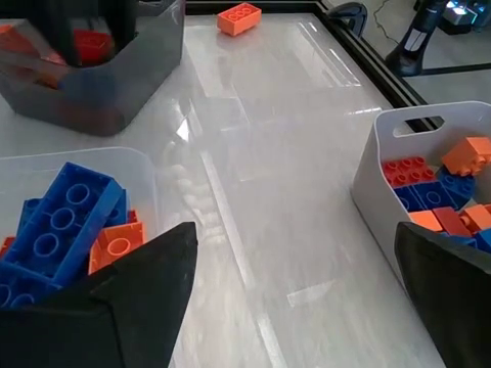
I'd like to know the width of the orange block at (x=474, y=152). Measure in cm. Answer: 3.1
Could you tell me whether the blue block at (x=49, y=249) would fit into a gap 7 centimeters wide? Reply YES or NO. Answer: YES
The blue block at (x=49, y=249), length end to end? Measure in cm. Answer: 6.3
Farther one, the blue block at (x=49, y=249) or the orange block at (x=474, y=152)? Answer: orange block
